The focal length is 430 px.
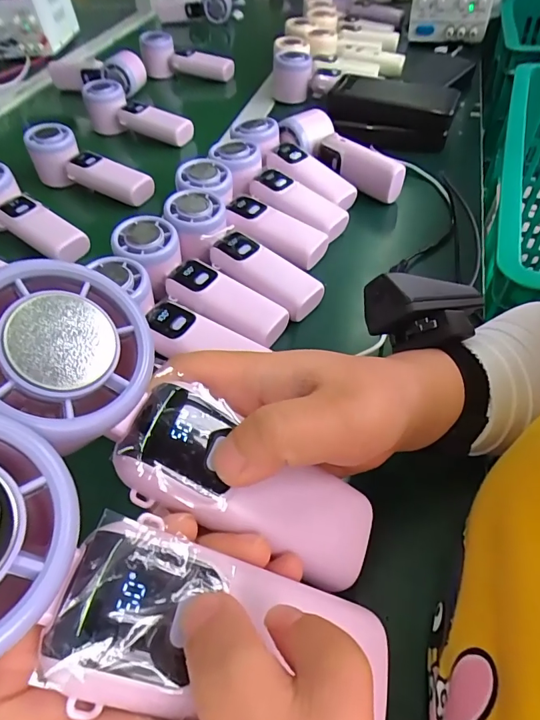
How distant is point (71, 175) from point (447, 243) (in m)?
0.436

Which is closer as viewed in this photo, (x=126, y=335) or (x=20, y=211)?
(x=126, y=335)

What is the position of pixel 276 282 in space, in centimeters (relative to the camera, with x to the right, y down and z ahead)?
(0.5, -6.6, 36.9)

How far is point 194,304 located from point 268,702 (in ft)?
0.957

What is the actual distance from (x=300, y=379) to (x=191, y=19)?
121.4 centimetres

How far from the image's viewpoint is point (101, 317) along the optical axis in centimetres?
13.3

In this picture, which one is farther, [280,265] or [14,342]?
[280,265]

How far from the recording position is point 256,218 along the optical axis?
41.3 cm

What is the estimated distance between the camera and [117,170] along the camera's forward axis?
0.520m

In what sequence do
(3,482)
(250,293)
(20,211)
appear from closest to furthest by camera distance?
(3,482) → (250,293) → (20,211)

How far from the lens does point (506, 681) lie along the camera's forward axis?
0.501ft

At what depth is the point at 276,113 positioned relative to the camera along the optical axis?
701 millimetres

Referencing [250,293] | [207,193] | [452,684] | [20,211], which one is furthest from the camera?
[20,211]

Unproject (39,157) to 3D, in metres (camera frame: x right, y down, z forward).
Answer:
(-0.278, -0.244, 0.522)

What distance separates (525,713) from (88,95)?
76.0 cm

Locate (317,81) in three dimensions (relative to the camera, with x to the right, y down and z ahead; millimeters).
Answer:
(70, -413, 643)

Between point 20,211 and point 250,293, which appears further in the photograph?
point 20,211

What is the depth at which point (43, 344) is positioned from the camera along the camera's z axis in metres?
0.122

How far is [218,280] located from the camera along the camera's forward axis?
36.2 cm

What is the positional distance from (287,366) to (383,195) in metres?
0.373

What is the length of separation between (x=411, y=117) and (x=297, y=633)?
1.846ft

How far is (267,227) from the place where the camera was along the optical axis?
0.411 metres

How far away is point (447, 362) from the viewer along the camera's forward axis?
22.1cm
